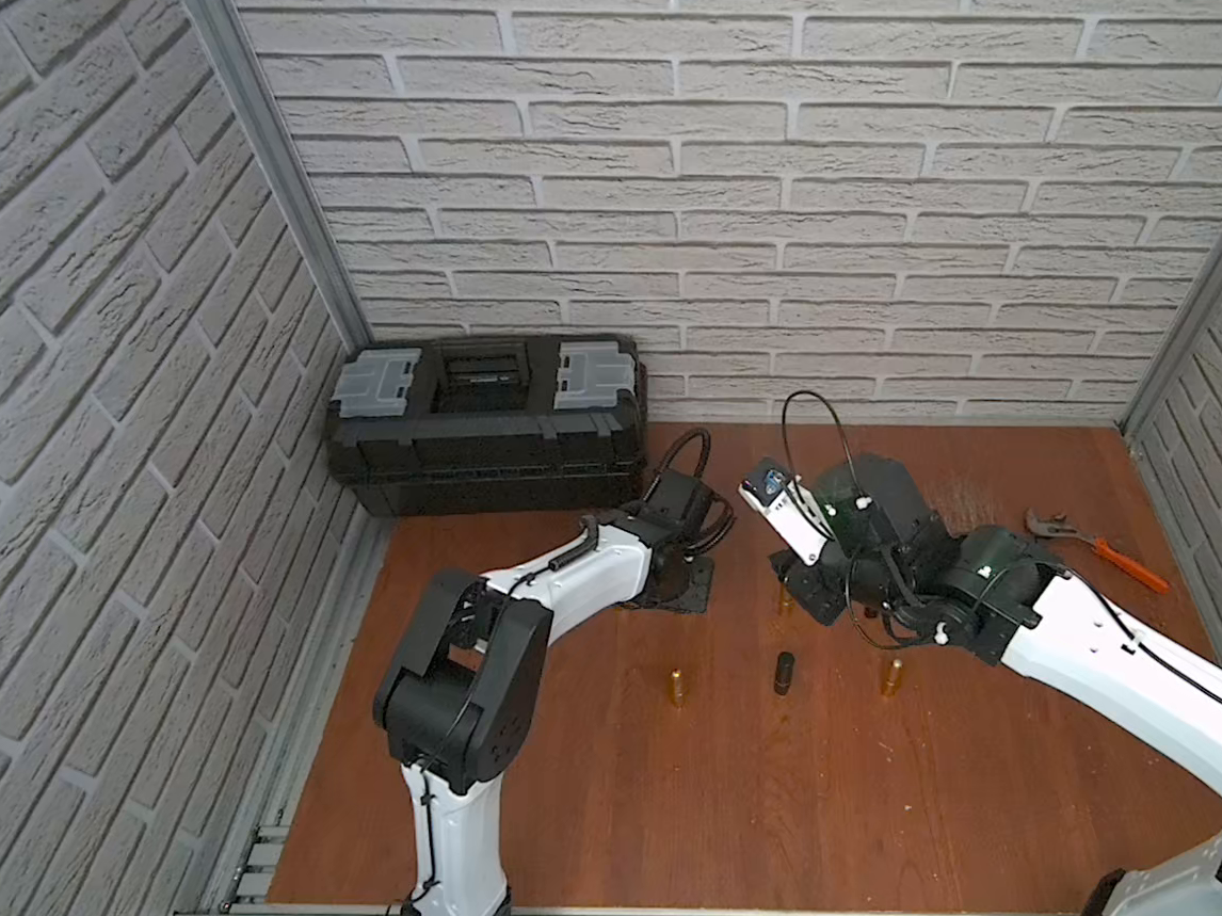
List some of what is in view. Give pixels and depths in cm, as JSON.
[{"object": "black plastic toolbox", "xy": [497, 421], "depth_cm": 98.2}]
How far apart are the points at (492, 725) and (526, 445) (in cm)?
54.0
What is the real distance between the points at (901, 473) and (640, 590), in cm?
28.2
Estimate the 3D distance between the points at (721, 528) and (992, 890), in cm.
47.6
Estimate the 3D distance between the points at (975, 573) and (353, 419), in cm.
81.3
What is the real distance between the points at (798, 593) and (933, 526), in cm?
14.6
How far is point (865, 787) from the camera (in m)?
0.875
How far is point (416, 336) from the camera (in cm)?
117.6
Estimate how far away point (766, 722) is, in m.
0.923
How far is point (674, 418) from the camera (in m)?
1.258
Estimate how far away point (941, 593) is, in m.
0.517
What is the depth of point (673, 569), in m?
0.762
